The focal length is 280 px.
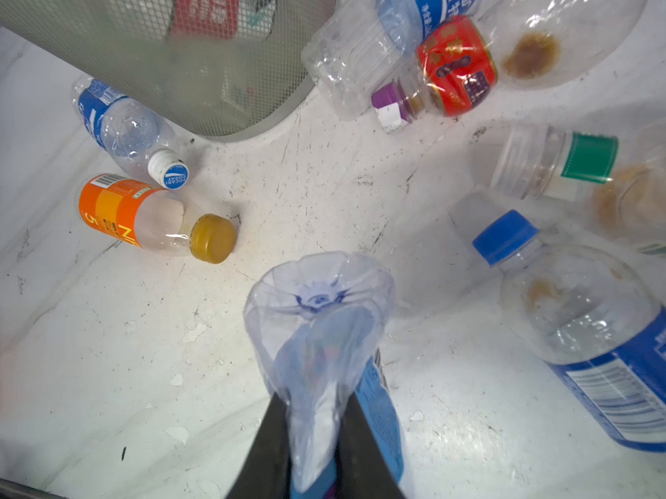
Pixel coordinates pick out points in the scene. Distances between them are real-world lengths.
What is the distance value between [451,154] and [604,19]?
0.093m

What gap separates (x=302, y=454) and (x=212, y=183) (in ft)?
0.897

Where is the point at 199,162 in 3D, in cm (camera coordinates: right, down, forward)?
(-14.6, -8.9, 29.4)

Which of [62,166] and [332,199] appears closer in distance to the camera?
[332,199]

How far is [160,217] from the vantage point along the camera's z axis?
0.249 metres

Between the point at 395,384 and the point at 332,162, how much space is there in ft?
0.573

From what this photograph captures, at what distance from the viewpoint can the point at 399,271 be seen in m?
0.221

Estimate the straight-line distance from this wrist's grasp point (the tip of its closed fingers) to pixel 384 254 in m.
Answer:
0.146

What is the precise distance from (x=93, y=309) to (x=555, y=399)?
0.448 m

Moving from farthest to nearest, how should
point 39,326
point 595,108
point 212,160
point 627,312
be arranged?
point 39,326
point 212,160
point 595,108
point 627,312

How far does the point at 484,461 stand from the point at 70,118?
0.601 metres

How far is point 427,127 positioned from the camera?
0.225 meters

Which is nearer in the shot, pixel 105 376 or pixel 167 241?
pixel 167 241

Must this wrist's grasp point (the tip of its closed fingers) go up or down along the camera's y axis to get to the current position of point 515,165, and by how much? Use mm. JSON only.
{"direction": "up", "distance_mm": 93}

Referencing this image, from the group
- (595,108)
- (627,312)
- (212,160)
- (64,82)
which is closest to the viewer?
(627,312)

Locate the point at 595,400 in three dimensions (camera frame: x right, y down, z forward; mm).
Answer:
(124, 67, 146)

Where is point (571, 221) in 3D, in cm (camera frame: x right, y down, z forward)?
(15.2, -1.7, 19.3)

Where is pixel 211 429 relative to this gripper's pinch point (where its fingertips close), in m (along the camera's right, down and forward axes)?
(-0.105, 0.108, 0.162)

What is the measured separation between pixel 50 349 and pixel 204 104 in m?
0.370

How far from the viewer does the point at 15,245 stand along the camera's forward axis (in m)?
0.389

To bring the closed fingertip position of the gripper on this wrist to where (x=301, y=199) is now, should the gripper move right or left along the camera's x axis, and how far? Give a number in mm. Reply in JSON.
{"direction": "left", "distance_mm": 21}

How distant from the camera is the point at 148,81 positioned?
0.598 feet

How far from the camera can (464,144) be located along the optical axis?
8.52 inches

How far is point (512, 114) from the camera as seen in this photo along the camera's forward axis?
0.208 m

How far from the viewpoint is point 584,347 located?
0.466 ft

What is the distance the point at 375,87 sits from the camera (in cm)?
20.7

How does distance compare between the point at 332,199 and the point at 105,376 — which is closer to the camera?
the point at 332,199
